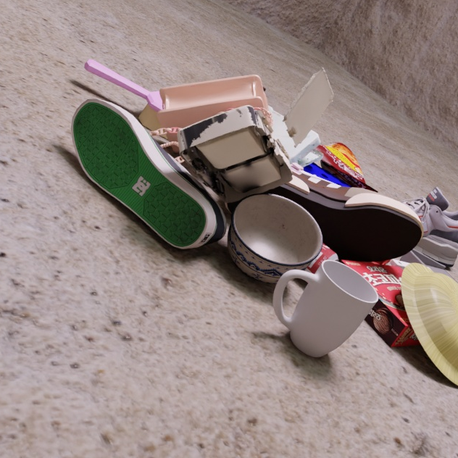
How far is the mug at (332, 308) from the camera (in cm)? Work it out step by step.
Opposite edges: (292, 343), (360, 275)
Actual size across the line of sight ≈ 10.2 cm
Apparent size = √((360 - 292)² + (343 - 275)²) = 96 px
Focal length ≈ 660 px
Depth = focal length × actual size / apparent size = 660 × 10.2 / 96 = 70.1 cm
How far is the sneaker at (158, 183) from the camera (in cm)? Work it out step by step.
Opposite edges: (80, 105), (216, 241)
Actual size across the line of sight ≈ 22.9 cm
Apparent size = √((216 - 80)² + (241 - 105)²) = 192 px
Depth = focal length × actual size / apparent size = 660 × 22.9 / 192 = 78.7 cm
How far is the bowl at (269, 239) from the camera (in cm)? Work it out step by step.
Opposite edges: (227, 239), (322, 239)
Actual size across the line of sight ≈ 11.5 cm
Apparent size = 322 - 227 = 95 px
Depth = focal length × actual size / apparent size = 660 × 11.5 / 95 = 79.9 cm
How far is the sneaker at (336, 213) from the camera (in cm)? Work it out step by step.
Opposite edges: (269, 192), (420, 239)
Actual size across the line of sight ≈ 23.2 cm
Apparent size = √((420 - 269)² + (239 - 192)²) = 158 px
Depth = focal length × actual size / apparent size = 660 × 23.2 / 158 = 96.9 cm
